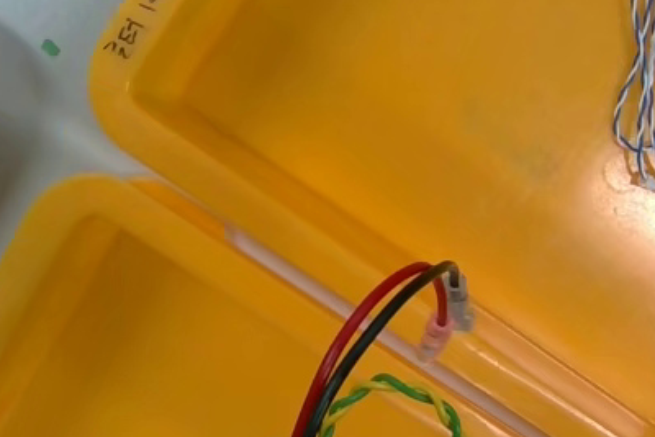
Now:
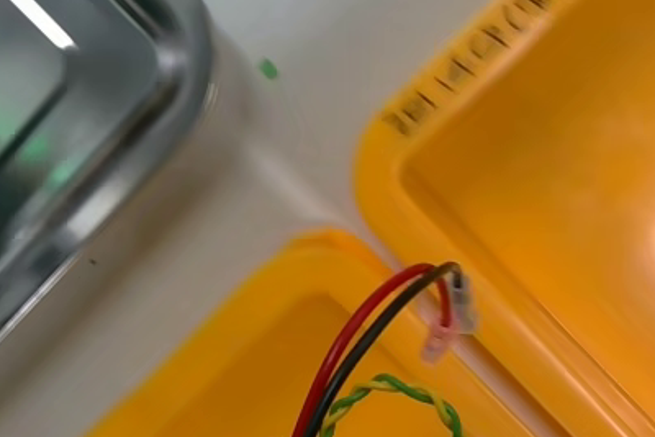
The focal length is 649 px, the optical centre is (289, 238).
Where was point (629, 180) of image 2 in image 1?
[384, 79]
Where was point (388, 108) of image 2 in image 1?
[106, 38]
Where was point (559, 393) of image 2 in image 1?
[321, 260]
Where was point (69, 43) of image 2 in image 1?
out of view
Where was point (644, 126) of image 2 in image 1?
[383, 29]
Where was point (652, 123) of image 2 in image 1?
[389, 25]
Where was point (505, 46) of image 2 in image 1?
out of view
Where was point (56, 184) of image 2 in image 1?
out of view
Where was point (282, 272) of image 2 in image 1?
[53, 202]
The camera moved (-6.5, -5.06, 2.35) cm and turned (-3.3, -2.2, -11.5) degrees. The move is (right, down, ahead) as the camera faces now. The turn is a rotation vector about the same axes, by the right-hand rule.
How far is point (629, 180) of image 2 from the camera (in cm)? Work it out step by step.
In image 1: (384, 79)
Lens distortion: small
Corrected for the turn = (384, 79) rotated by (3.3, 2.2, 11.5) degrees = (445, 63)
Shift in x = 445 - 629 = -184 px
Pixels from centre = 445 - 289 = 156 px
Depth = (focal length · move right - pixels from centre · move ahead) / shift = (649 · (-6.5) - 156 · 2.35) / (-184) = (-4218.5 - 366.6) / (-184) = -4585.1 / (-184) = 24.9 cm
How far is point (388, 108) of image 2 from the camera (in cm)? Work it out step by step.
In image 1: (106, 38)
Lens distortion: small
Corrected for the turn = (106, 38) rotated by (3.3, 2.2, 11.5) degrees = (177, -32)
Shift in x = 177 - 388 = -211 px
Pixels from centre = 177 - 289 = -112 px
Depth = (focal length · move right - pixels from centre · move ahead) / shift = (649 · (-6.5) - (-112) · 2.35) / (-211) = (-4218.5 - (-263.2)) / (-211) = -3955.3 / (-211) = 18.7 cm
